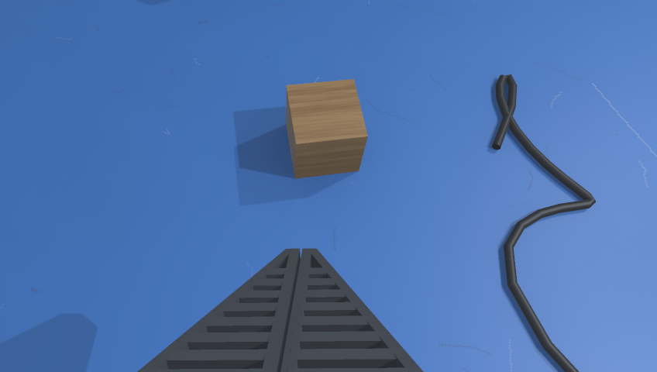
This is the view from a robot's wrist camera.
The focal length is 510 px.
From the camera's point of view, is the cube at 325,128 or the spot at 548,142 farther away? the spot at 548,142
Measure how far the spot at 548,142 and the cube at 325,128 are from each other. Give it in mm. 116 millimeters
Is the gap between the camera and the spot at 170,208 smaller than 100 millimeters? nope
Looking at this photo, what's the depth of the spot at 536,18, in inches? 11.4 inches
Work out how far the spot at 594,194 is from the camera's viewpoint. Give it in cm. 23.9 centimeters
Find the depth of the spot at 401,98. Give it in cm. 25.6 centimeters
